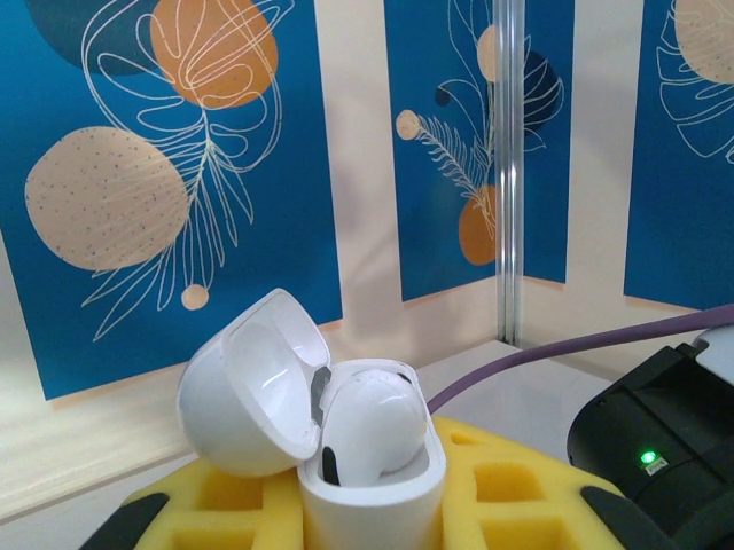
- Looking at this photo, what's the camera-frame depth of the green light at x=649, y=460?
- 5.9 in.
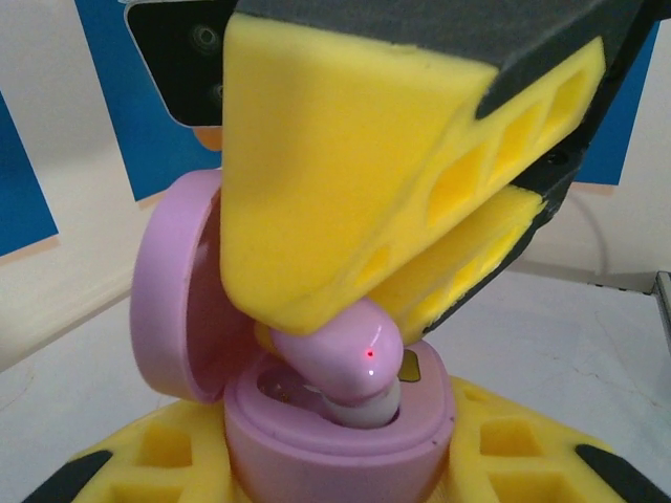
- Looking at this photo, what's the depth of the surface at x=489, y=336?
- 19.7 in.
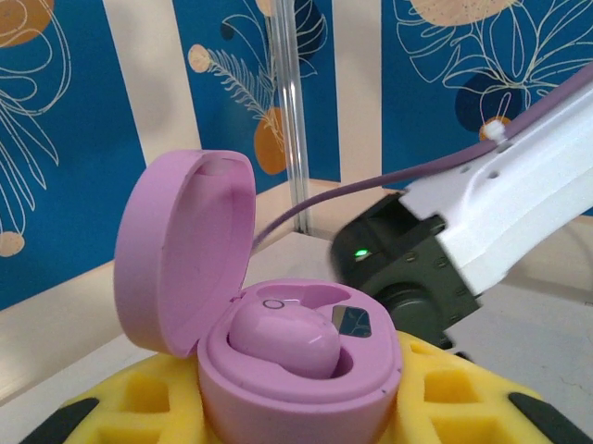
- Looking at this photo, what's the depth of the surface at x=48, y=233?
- 21.4 in.
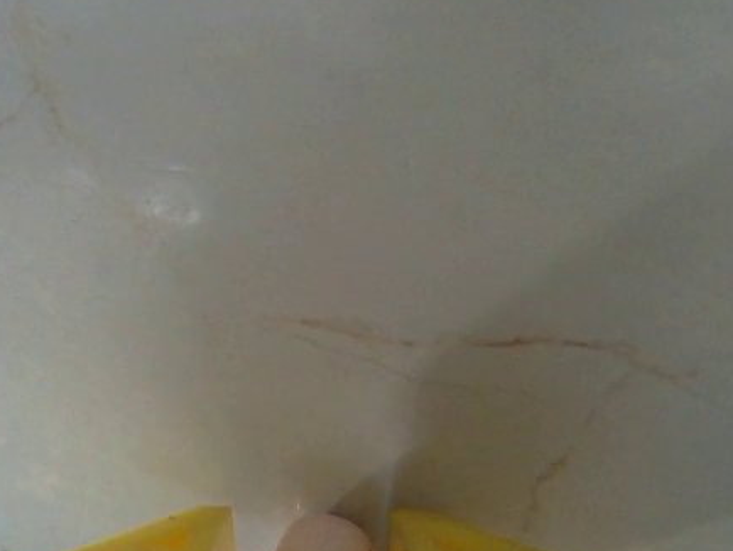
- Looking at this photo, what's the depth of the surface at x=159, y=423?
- 3.5 in.
